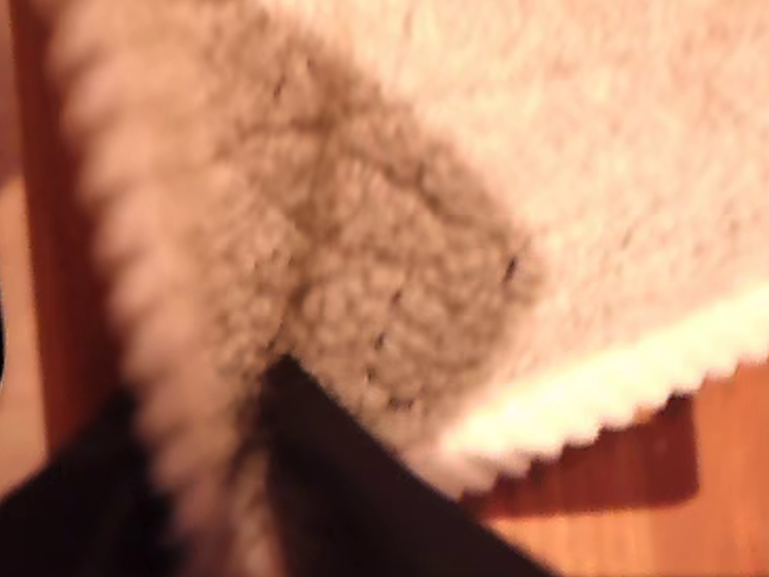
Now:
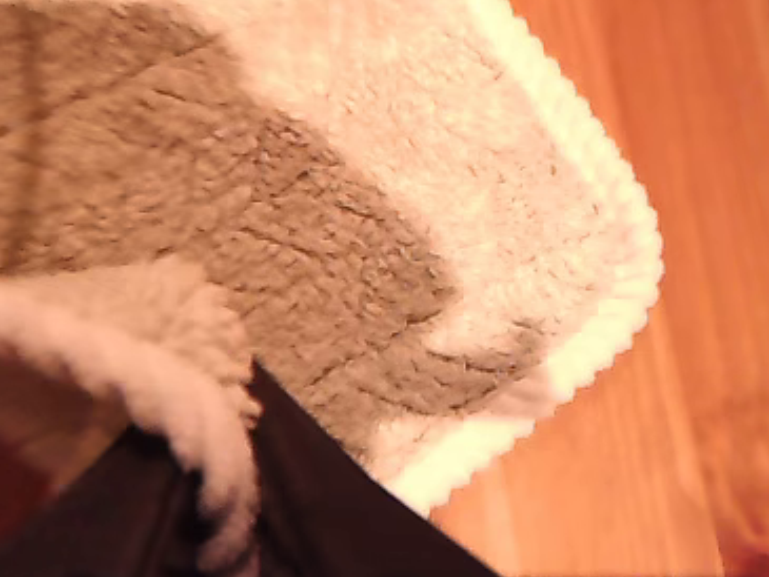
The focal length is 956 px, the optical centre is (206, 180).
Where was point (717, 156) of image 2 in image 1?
out of view
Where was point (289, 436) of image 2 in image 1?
on the gripper
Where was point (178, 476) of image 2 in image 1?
on the gripper
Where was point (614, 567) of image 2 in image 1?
out of view
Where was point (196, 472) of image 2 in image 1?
on the gripper
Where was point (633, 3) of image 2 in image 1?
out of view
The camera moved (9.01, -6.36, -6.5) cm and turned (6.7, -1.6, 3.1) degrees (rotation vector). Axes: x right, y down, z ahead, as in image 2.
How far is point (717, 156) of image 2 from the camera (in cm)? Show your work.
Match in image 1: out of view, so can't triangulate
Depth by eye: about 23.8 cm
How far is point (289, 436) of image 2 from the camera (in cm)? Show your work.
Match in image 1: it moves with the camera, so can't triangulate
Depth by eye: about 10.4 cm
